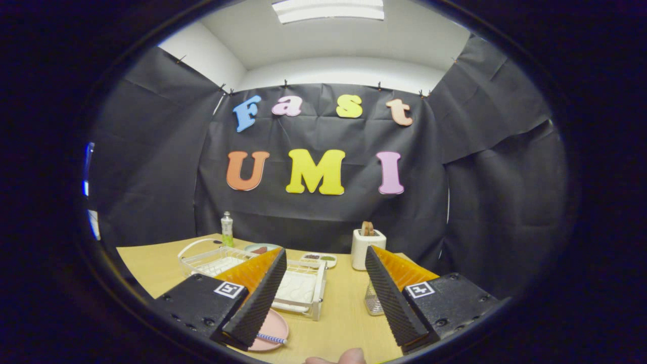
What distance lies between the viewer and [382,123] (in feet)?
3.00

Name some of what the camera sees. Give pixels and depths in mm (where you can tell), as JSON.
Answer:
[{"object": "white toaster", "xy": [359, 252], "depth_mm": 550}, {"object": "white wire basket", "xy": [204, 258]}, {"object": "table", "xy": [343, 323]}, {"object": "white dish rack", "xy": [303, 288], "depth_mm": 371}, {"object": "striped spoon handle", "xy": [272, 338]}]

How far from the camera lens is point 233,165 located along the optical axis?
87.6 cm

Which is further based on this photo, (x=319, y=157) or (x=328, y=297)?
(x=319, y=157)

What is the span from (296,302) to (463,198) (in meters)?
0.99

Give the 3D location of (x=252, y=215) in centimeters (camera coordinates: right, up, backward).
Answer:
(-44.3, -19.4, -86.9)

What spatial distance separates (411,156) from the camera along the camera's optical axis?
887 mm

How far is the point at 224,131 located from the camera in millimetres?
873

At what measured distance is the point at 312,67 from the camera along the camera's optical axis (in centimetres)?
103.1

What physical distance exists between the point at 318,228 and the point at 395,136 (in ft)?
2.56

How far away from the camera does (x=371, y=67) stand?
3.347ft

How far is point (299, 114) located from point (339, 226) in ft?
2.64

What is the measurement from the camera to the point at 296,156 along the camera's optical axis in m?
0.90

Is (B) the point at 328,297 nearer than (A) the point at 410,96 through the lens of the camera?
Yes

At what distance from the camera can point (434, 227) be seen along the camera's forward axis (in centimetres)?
82.3

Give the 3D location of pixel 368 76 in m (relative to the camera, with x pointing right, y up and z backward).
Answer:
(0.328, 1.034, -1.000)

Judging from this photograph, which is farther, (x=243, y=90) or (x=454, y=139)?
(x=243, y=90)

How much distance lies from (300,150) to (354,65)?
1.06 meters
